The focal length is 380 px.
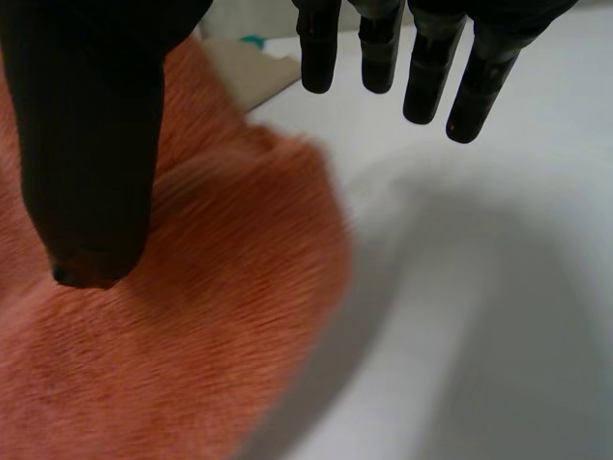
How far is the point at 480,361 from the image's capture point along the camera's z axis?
12.5cm

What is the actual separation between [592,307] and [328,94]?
0.292m

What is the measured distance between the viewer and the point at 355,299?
6.20 inches

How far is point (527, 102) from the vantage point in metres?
0.269

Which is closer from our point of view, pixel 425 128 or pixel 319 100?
pixel 425 128

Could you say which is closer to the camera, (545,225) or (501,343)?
(501,343)

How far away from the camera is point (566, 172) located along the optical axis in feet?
0.642

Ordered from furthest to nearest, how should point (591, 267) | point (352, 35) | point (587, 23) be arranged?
point (352, 35), point (587, 23), point (591, 267)

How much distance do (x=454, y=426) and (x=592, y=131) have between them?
201 millimetres

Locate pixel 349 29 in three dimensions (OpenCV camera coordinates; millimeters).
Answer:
(74, -344, 647)

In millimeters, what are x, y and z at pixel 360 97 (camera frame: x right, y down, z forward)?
(48, -120, 342)

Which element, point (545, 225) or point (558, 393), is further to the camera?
point (545, 225)

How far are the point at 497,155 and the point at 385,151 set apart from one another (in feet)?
0.220

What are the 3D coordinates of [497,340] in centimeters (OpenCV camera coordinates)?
(6.5, 3.8, 13.0)

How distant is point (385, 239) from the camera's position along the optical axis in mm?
183

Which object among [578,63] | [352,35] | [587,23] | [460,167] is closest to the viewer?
[460,167]

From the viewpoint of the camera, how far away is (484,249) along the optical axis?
0.164 m

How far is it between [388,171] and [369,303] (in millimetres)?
104

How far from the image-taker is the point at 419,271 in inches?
6.37

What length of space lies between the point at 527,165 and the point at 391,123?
0.349ft

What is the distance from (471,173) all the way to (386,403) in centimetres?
14.2

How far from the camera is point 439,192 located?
20.4 centimetres

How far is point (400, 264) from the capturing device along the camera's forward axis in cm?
16.7
